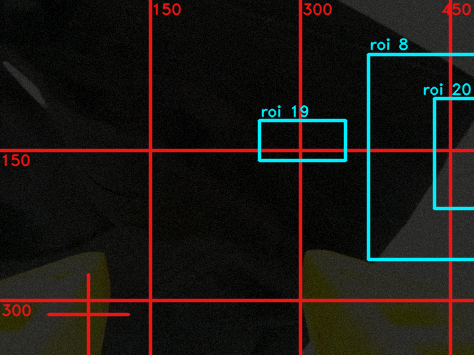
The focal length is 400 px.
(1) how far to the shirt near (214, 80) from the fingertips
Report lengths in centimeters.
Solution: 7.6 cm
